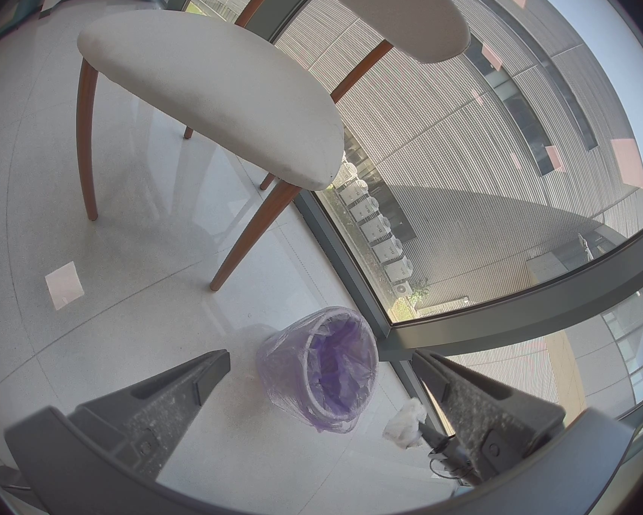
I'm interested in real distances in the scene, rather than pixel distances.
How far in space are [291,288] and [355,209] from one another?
398mm

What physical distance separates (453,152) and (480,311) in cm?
53.0

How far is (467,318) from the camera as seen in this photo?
57.3 cm

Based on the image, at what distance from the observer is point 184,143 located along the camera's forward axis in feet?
1.67

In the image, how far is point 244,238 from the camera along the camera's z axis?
282mm

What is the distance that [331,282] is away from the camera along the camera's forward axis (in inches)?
29.81

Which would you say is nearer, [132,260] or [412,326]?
[132,260]

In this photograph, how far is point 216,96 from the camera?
11.9 centimetres

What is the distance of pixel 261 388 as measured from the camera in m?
0.44

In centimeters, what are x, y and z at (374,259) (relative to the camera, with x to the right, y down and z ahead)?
(21.9, 0.6, 80.1)

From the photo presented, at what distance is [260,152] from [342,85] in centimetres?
40.7

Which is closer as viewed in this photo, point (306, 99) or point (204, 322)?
point (306, 99)

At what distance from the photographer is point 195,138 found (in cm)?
54.6

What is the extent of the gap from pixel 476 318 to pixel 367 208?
1.839 feet

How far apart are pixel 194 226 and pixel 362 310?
70.0 centimetres

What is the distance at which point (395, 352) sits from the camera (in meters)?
0.69

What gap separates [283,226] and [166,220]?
37.9 centimetres

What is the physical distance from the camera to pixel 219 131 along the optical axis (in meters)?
0.13

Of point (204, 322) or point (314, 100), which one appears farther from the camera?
point (204, 322)

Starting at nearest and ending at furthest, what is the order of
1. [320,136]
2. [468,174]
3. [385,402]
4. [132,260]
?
[320,136] < [132,260] < [468,174] < [385,402]

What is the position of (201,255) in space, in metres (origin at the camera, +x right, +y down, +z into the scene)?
(-0.313, -0.005, 0.458)

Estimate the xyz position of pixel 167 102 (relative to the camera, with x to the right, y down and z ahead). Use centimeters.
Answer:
(-12.0, -12.3, 10.1)

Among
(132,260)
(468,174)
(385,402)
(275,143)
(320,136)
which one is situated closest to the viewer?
(275,143)
